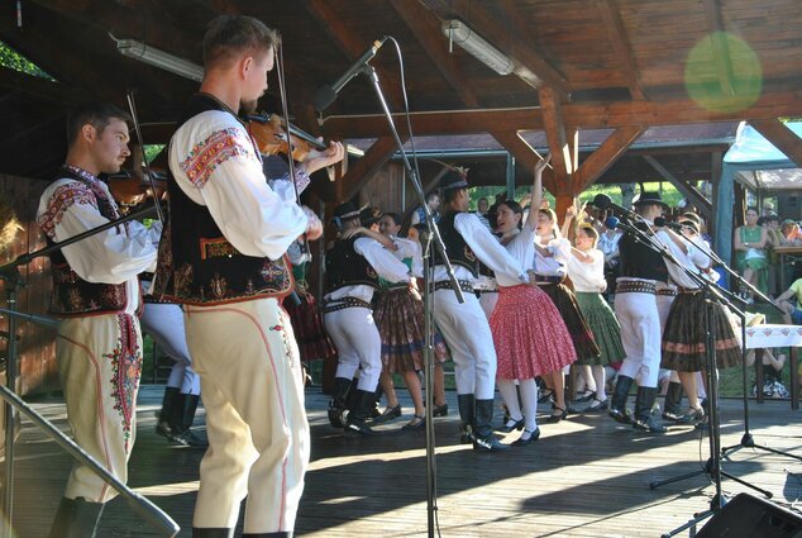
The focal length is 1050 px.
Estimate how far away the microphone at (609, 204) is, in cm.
469.5
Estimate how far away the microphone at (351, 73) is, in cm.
372.3
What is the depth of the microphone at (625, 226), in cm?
462.9
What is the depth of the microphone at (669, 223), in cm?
503.9
